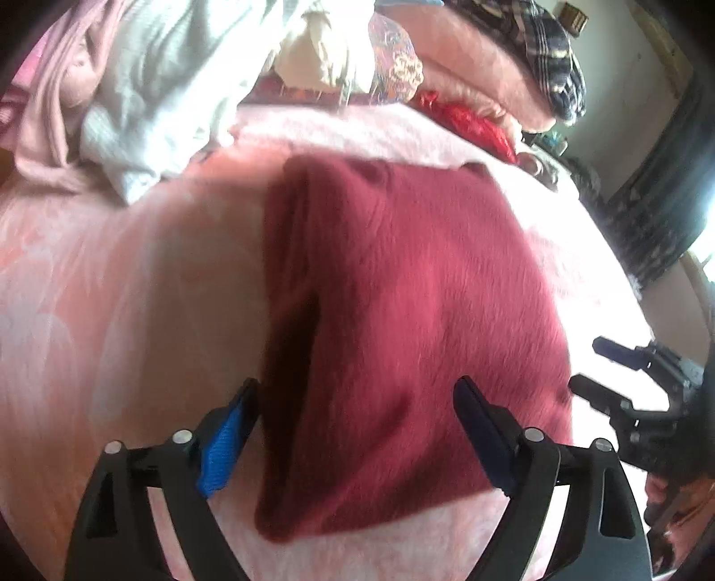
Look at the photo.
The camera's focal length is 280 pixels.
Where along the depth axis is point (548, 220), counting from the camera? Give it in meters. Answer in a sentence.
The distance between the lens and point (548, 220) is 0.433 m.
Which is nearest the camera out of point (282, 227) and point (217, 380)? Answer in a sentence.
Comparing point (282, 227) and point (217, 380), the smaller distance from the camera belongs to point (217, 380).
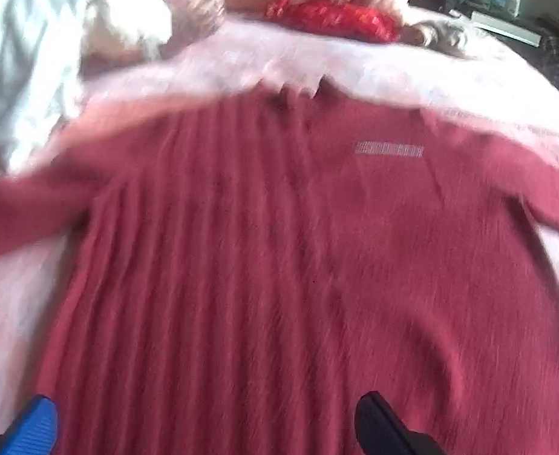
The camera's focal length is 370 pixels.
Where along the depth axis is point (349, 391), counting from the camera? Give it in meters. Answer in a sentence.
The distance between the lens and point (349, 391) is 0.239 m.
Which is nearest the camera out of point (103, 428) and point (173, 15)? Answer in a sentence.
Comparing point (103, 428) and point (173, 15), the smaller distance from the camera belongs to point (103, 428).
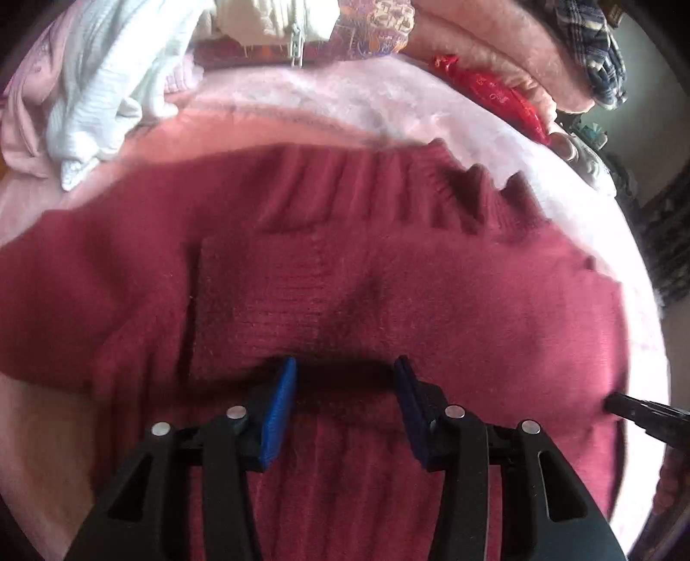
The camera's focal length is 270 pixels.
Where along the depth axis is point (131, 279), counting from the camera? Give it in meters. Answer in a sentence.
The distance between the lens and point (131, 279) is 0.109 m.
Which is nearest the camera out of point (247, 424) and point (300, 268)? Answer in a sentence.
Comparing point (247, 424) and point (300, 268), the smaller distance from the camera belongs to point (247, 424).
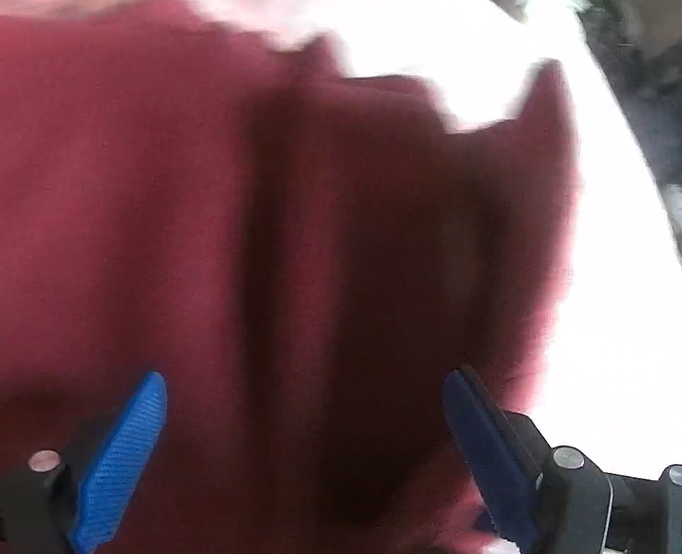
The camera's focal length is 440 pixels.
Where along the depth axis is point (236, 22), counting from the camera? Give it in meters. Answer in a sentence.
The distance between the lens and point (236, 22) is 0.243 m.
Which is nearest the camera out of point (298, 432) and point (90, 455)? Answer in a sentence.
Comparing point (298, 432) and point (90, 455), the smaller distance from the camera belongs to point (90, 455).
